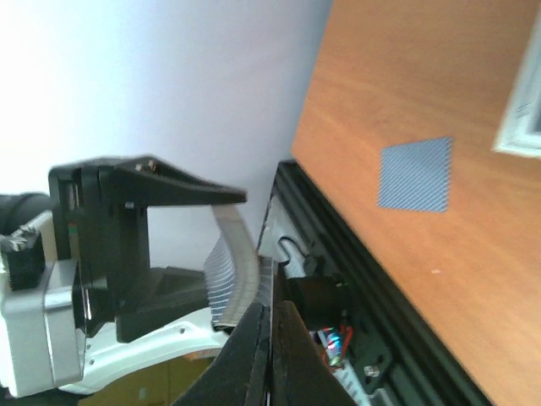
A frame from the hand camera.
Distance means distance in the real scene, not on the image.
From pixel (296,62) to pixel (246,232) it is 44.5 cm.
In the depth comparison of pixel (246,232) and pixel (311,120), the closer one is pixel (246,232).
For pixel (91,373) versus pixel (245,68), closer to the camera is pixel (91,373).
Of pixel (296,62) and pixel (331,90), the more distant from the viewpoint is pixel (296,62).
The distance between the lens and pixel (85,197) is 17.0 cm.
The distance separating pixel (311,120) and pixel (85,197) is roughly 38.5 cm.
